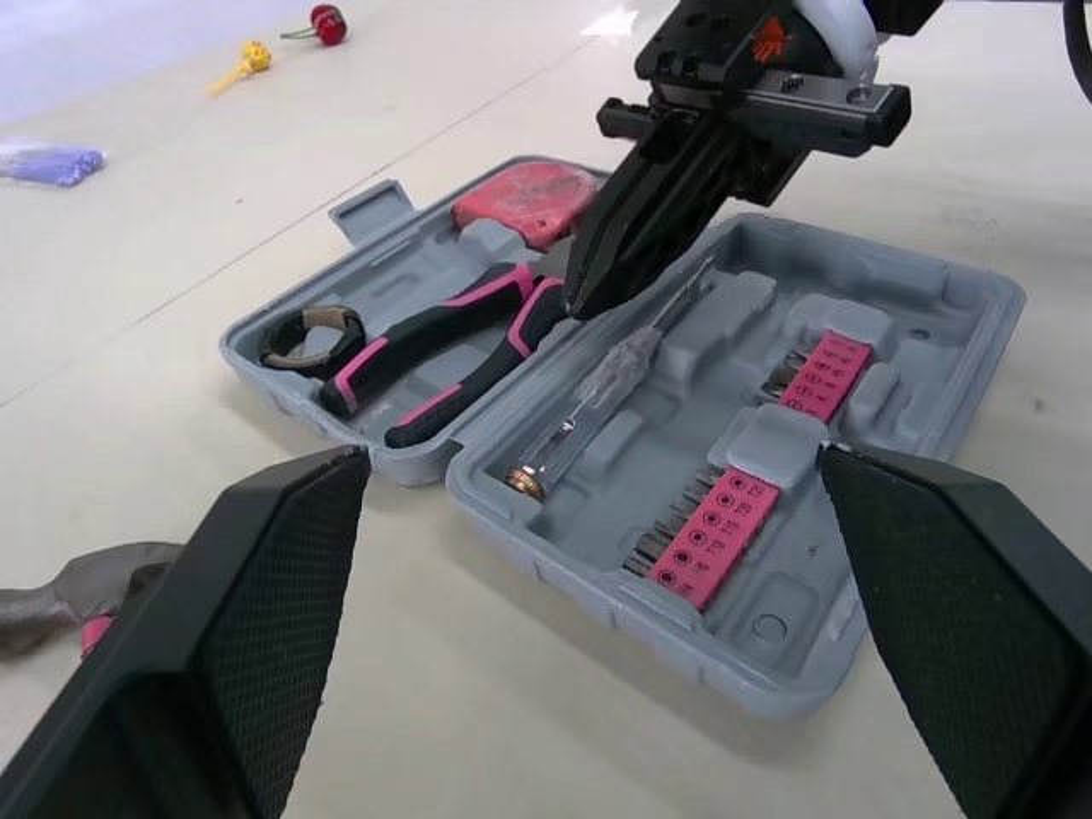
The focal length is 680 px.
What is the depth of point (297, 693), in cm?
7.5
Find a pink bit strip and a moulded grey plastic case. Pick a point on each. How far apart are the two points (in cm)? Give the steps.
Pink bit strip: pixel (719, 533), depth: about 18.1 cm
Moulded grey plastic case: pixel (775, 640), depth: about 16.8 cm
Difference across the image: about 2.7 cm
Depth difference = 18.1 - 16.8 = 1.3 cm
Straight-line distance = sqrt(difference across the image^2 + depth difference^2) = sqrt(2.7^2 + 1.3^2) = 3.0 cm
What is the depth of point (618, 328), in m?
0.24
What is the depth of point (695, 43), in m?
0.20
